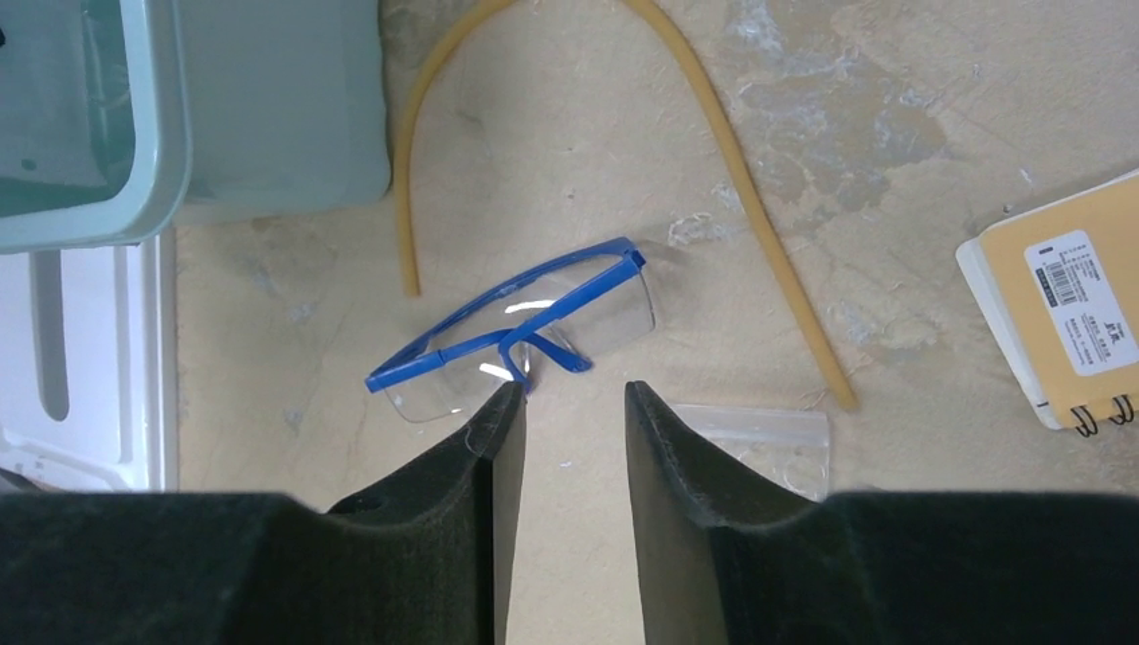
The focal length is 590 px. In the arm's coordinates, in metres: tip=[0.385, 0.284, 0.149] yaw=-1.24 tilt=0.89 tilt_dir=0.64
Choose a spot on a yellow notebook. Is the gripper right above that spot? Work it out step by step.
Yellow notebook: pixel (1075, 303)
Where the gripper would land: (679, 346)
Error right in the picture ≈ 0.147 m
Error up in the picture ≈ 0.020 m
Picture right, in the arm's axes = (cos(yaw), sin(yaw)) = (cos(-1.24), sin(-1.24)) = (0.325, -0.946)
Picture up, in the arm's axes = (-sin(yaw), cos(yaw)) = (0.946, 0.325)
Move = error right * picture right + error up * picture up = 0.147 * (0.325, -0.946) + 0.020 * (0.946, 0.325) = (0.067, -0.133) m
New position = tip + move = (0.385, 0.284) + (0.067, -0.133) = (0.452, 0.151) m
Distance to move = sqrt(0.067^2 + (-0.133)^2) = 0.149 m
Lined up (within 0.02 m)? 0.149 >= 0.02, so no
